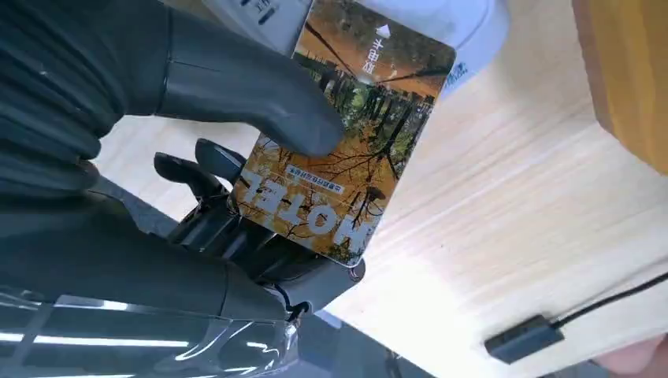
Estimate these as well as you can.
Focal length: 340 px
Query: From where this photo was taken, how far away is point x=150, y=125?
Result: approx. 0.185 metres
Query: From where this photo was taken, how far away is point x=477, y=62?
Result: approx. 0.148 metres
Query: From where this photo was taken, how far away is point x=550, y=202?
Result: approx. 0.270 metres
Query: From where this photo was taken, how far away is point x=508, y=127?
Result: approx. 0.217 metres
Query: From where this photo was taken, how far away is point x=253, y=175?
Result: approx. 0.128 metres
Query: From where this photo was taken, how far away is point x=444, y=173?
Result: approx. 0.234 metres
